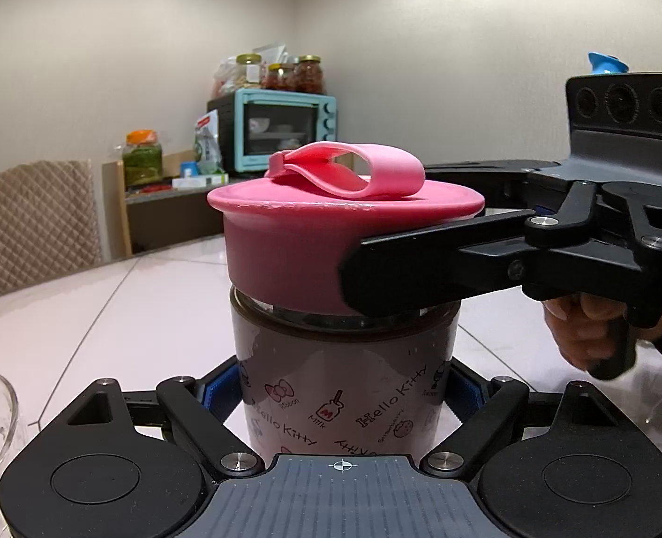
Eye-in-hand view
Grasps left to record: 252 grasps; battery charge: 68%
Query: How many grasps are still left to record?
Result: There are 252 grasps left to record.
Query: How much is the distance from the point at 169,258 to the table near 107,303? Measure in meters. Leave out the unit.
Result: 0.164
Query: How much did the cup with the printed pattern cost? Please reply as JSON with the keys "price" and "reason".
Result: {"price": null, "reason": "The photo can't show what the cup cost."}
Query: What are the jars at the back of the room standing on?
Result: The jars with reddish contents are standing on top of the blue toaster oven.
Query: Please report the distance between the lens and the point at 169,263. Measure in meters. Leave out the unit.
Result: 0.470
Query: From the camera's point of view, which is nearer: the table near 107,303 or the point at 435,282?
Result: point at 435,282
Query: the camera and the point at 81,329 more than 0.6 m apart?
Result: No.
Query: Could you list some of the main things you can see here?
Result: Lidded cup, black grippers, table, chair, oven, jars, a hand
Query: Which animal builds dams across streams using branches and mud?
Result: The beaver
